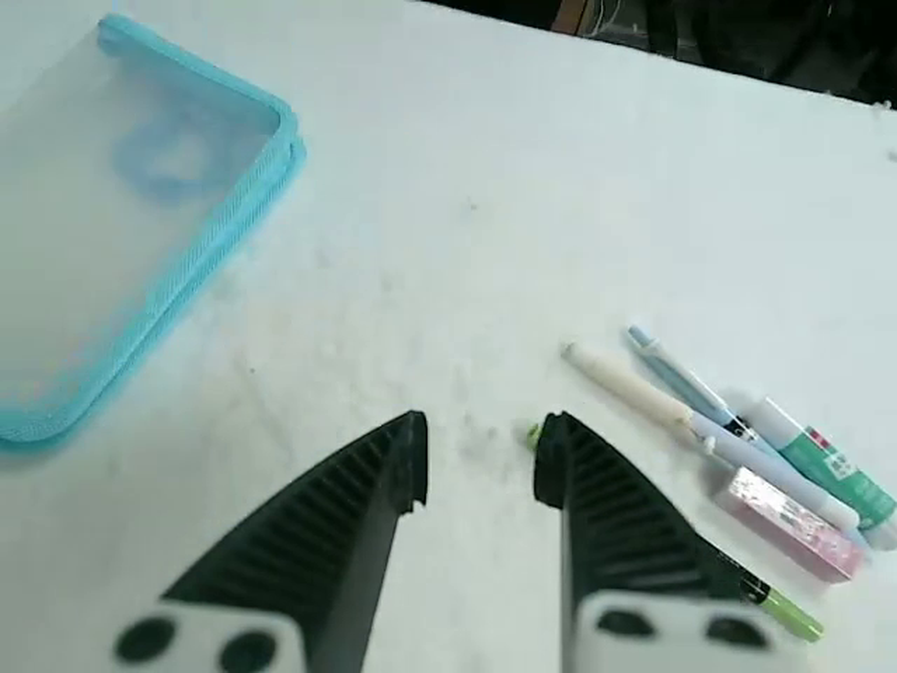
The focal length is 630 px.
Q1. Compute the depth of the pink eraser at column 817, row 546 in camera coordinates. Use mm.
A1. Approximately 273 millimeters.

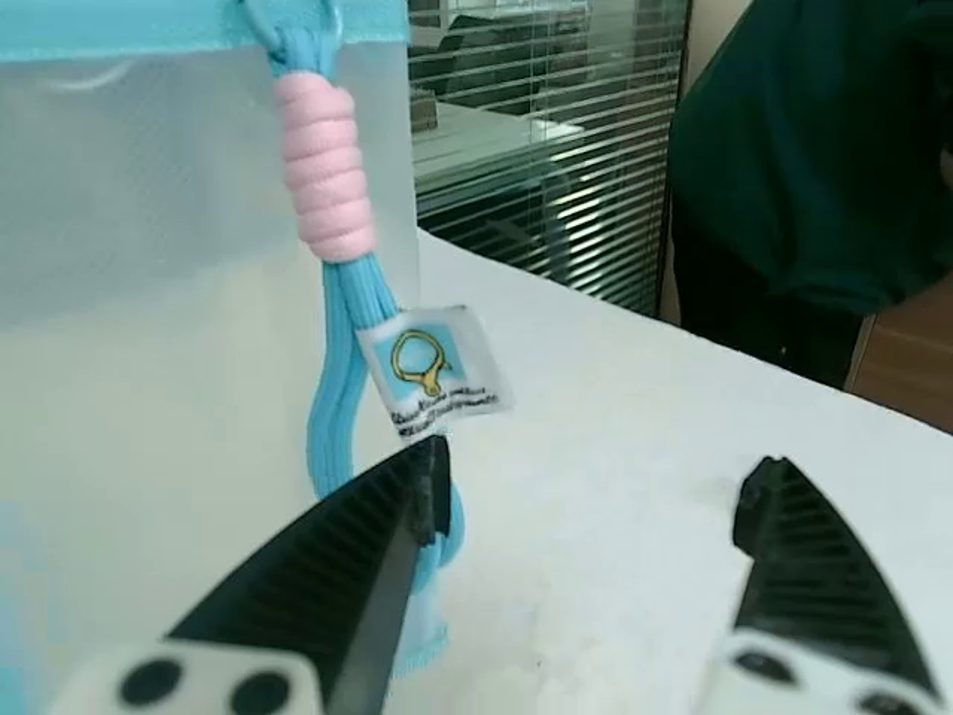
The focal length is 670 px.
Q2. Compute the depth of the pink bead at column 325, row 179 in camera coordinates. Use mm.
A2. Approximately 126 millimeters.

